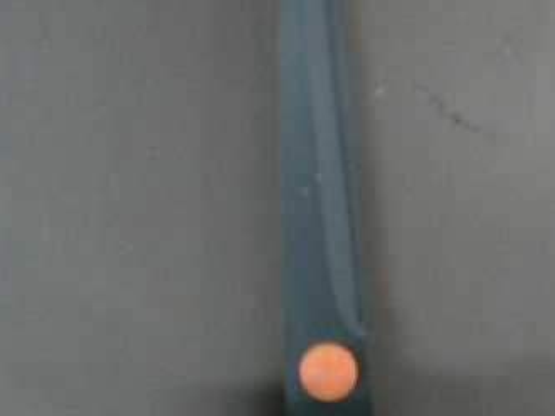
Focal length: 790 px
width of the orange pivot seen at (330, 364)?
0.010 m.
Report the depth value at the orange pivot seen at (330, 364).
[a] 0.137 m [b] 0.038 m [c] 0.072 m
a
